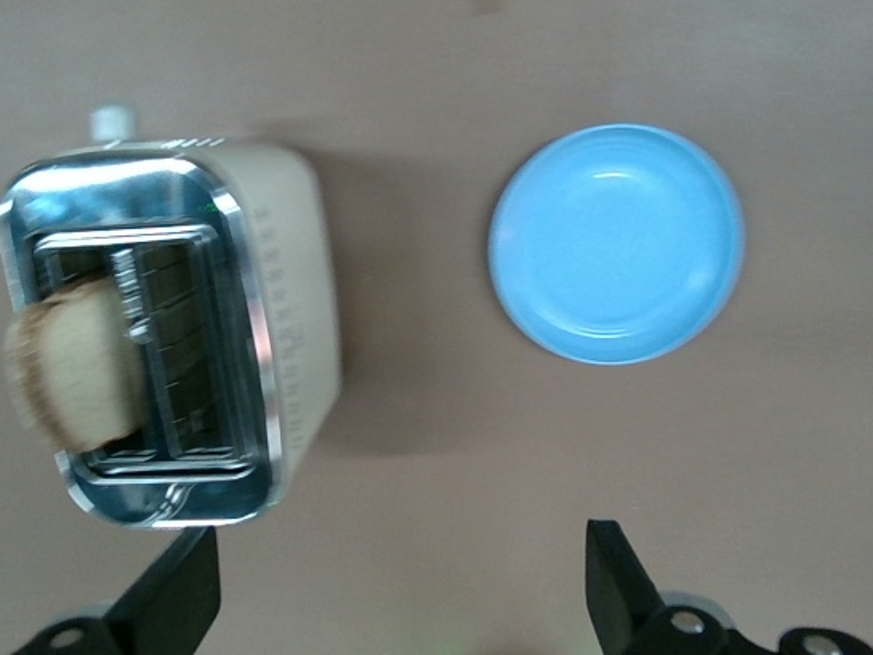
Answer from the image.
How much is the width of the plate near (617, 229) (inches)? Maybe 8.0 inches.
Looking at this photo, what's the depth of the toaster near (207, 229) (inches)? 14.0 inches from the camera.
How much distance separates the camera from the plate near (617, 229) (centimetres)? Depth: 51.5 centimetres.
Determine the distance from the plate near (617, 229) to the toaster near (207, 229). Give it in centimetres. ~32.2 centimetres
